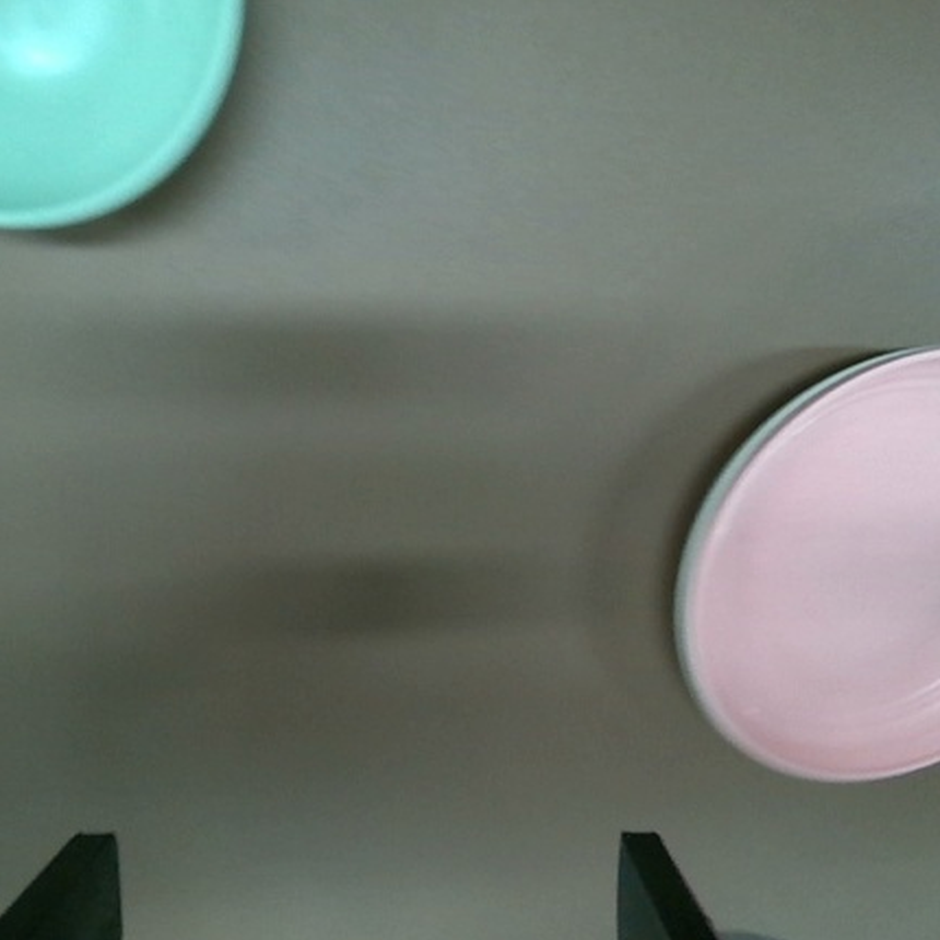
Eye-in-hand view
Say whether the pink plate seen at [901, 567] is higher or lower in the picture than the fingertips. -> In the picture, the pink plate seen at [901, 567] appears higher than the fingertips.
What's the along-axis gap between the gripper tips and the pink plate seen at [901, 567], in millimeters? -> The along-axis distance from the fingertips to the pink plate seen at [901, 567] works out to 211mm.
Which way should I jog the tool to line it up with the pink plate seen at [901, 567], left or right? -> To reach the pink plate seen at [901, 567], the hand has to go right.
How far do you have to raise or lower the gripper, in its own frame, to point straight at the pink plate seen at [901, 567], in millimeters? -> The up/down move of the end effector in its own frame that lines it up with the pink plate seen at [901, 567] is 28mm up.
